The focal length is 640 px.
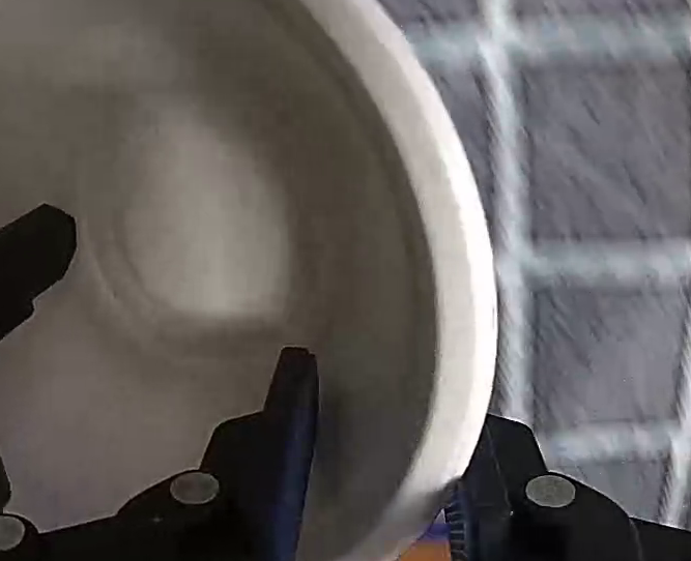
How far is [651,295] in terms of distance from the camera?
141 millimetres

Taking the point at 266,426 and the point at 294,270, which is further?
the point at 294,270

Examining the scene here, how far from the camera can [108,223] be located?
146 millimetres

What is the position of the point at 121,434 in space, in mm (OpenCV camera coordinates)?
(-54, 38, 145)

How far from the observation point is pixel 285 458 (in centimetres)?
9.4

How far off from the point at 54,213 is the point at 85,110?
1.01 inches

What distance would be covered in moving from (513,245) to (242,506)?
0.090 metres

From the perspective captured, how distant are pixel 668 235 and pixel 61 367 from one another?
149 millimetres

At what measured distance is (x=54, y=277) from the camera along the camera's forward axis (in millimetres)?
138

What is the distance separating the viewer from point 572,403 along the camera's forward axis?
0.154 metres

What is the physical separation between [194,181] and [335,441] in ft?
0.212

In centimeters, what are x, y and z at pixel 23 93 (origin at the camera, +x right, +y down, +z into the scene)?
(-7.6, -4.1, 13.1)

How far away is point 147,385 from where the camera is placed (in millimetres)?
149

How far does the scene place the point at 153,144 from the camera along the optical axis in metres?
0.138

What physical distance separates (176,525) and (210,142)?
8.6 cm

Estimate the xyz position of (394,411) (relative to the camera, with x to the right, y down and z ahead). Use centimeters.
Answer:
(0.8, 2.3, 11.1)

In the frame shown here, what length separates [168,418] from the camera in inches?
5.71

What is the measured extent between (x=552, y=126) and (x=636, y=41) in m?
0.027

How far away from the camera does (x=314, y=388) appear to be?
0.117m

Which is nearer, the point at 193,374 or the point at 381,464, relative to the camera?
the point at 381,464

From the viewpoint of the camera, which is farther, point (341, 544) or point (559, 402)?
point (559, 402)
